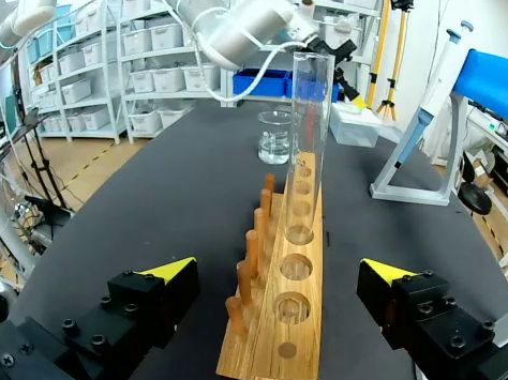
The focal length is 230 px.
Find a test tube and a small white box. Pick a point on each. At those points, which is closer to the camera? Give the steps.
Test tube: at (312, 77), depth ≈ 9.7 cm
Small white box: at (169, 79), depth ≈ 169.4 cm
Comparison: 9.7 < 169.4
Closer to the camera: test tube
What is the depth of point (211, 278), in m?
0.216
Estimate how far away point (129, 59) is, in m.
1.579
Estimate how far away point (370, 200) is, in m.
0.343
